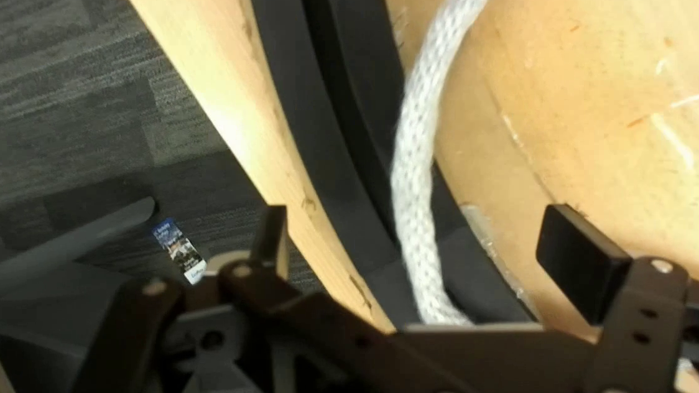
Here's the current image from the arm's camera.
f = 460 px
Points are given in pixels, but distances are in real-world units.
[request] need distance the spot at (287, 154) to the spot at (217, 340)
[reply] 184 mm
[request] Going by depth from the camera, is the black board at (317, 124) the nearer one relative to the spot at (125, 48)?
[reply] yes
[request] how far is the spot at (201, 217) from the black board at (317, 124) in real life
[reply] 1043 mm
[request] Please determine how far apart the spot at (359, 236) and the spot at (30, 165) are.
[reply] 1378 mm
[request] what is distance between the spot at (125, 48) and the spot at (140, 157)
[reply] 276 mm
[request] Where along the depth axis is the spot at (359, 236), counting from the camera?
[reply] 229 mm
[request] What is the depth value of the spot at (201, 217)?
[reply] 1192 mm
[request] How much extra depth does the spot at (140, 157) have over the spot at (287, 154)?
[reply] 914 mm
